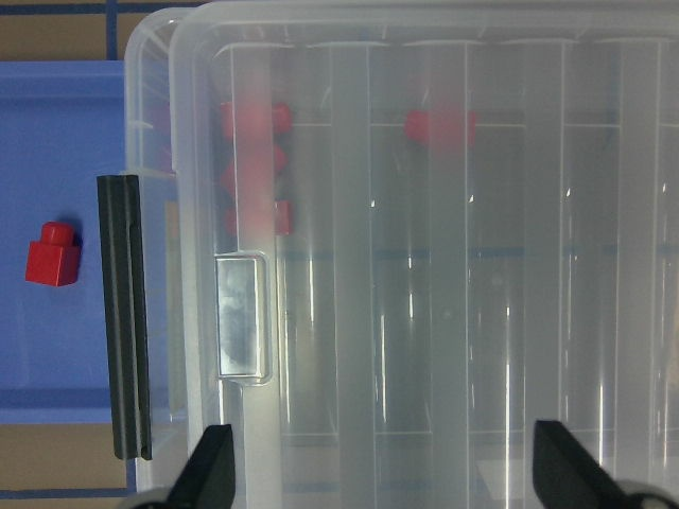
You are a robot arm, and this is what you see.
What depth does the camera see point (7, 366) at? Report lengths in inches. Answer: 19.0 in.
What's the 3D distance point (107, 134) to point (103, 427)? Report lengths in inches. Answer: 11.3 in.
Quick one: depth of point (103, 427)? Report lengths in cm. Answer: 48.8 cm.
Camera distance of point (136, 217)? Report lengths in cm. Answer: 28.8 cm.
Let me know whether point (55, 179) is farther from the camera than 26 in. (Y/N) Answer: N.
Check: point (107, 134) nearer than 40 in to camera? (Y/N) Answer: Y.
